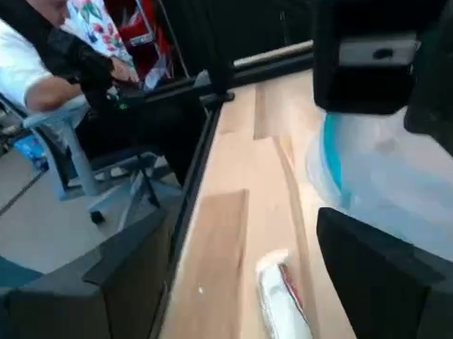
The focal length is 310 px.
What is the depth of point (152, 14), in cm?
180.3
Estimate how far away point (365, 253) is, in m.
0.078
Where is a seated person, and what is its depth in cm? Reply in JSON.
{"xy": [23, 66], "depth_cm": 91.8}
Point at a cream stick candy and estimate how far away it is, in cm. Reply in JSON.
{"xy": [276, 292], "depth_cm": 16.7}
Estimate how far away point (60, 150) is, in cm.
114.9
